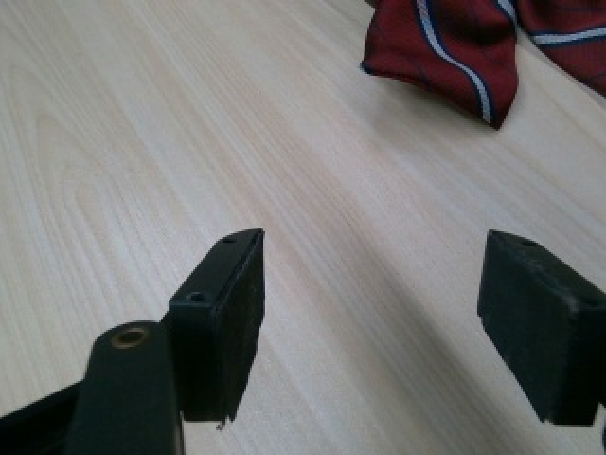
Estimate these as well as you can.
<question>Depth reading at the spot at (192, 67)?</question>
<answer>204 mm</answer>
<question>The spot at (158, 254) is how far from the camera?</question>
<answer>177 mm</answer>
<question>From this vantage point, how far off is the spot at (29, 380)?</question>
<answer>173 mm</answer>
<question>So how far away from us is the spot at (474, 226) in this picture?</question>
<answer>150 mm</answer>
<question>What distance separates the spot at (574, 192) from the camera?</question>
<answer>145 mm</answer>
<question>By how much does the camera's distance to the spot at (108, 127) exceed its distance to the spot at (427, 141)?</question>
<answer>40 mm</answer>
